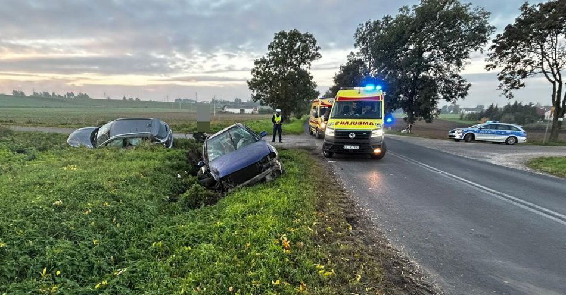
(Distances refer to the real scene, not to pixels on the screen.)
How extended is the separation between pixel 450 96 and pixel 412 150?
19004 millimetres

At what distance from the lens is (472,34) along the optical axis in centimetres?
2541

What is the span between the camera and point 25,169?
6.34m

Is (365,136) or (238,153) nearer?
(238,153)

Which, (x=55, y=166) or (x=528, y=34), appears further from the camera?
(x=528, y=34)

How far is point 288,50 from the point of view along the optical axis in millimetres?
31578

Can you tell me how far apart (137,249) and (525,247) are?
532 centimetres

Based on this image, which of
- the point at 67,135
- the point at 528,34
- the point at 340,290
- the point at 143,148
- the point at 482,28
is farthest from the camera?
the point at 482,28

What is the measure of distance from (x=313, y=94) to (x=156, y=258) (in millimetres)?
33292

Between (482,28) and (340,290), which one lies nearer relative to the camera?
(340,290)

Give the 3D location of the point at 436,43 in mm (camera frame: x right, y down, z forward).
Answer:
(15833, -10730, 26312)

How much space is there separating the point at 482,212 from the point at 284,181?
3995 millimetres

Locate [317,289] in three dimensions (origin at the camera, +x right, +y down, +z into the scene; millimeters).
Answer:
(346, 1409, 2527)

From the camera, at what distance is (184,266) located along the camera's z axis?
2.91m

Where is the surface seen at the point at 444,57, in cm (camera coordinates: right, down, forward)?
(1684, -937, 2664)

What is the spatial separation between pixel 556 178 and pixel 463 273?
26.2 feet

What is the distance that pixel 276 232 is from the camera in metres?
3.61

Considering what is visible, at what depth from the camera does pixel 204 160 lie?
21.9 feet

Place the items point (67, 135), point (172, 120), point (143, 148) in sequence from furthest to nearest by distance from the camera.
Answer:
1. point (172, 120)
2. point (67, 135)
3. point (143, 148)

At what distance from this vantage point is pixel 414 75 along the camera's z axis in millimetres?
27438

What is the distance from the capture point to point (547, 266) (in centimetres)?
318

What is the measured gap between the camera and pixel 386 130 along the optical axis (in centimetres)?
3553

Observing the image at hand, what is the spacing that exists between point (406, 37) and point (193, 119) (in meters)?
32.6
